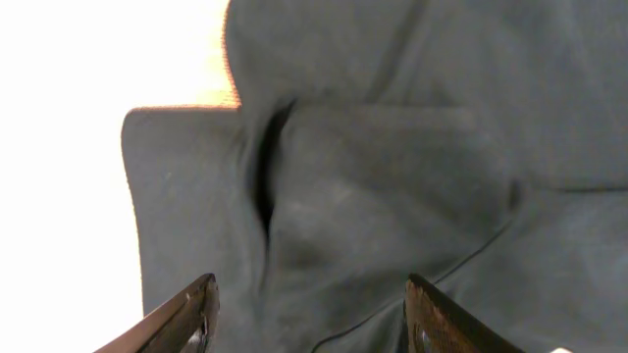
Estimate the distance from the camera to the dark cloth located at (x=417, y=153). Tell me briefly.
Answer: Roughly 20 centimeters.
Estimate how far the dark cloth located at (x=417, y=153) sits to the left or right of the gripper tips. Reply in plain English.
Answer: Roughly 7 centimeters to the right for the dark cloth located at (x=417, y=153).
